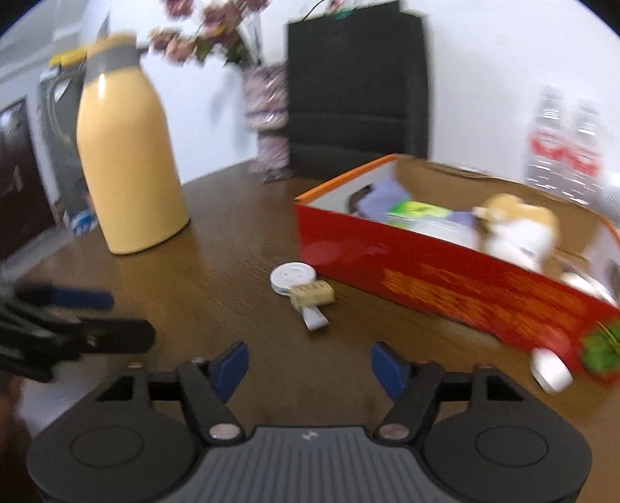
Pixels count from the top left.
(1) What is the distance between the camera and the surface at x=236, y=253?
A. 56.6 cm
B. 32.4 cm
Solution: B. 32.4 cm
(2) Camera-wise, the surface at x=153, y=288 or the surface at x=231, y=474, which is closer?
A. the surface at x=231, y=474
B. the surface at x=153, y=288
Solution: A. the surface at x=231, y=474
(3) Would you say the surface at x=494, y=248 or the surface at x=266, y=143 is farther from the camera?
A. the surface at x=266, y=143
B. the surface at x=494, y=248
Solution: A. the surface at x=266, y=143
